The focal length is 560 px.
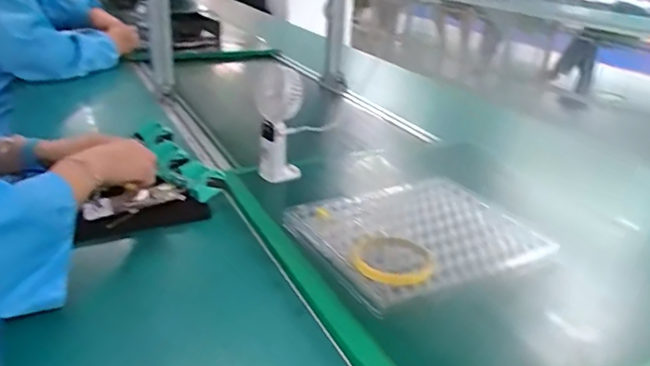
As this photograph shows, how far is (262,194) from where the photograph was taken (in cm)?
93.3

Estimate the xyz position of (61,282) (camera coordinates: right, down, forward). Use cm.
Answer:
(-27.8, 10.5, 59.1)

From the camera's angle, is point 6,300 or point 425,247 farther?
point 425,247

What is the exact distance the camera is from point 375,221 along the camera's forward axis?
780 millimetres

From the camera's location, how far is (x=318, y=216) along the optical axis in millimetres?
773

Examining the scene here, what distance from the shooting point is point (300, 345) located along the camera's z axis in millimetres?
801

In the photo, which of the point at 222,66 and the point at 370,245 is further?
the point at 222,66

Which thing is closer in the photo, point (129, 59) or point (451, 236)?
point (451, 236)

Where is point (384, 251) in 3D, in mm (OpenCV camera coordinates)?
(73, 84, 688)

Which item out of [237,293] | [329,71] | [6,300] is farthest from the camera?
[329,71]

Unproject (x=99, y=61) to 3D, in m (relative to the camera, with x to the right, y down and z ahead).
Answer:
(-0.802, -0.432, 1.991)

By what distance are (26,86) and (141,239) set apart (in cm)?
118.5

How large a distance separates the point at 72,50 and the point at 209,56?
54.9 cm

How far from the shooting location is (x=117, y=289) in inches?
30.17

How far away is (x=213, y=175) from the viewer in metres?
0.86

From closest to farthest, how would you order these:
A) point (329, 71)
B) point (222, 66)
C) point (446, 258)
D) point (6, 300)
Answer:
point (6, 300) < point (446, 258) < point (329, 71) < point (222, 66)

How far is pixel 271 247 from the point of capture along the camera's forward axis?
0.73 meters

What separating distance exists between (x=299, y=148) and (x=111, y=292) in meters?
0.55

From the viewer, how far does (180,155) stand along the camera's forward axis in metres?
0.90

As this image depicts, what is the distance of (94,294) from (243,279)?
0.659 ft

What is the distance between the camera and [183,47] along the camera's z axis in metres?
2.26

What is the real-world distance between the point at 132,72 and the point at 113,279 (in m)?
1.29

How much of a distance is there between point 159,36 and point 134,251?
31.53 inches
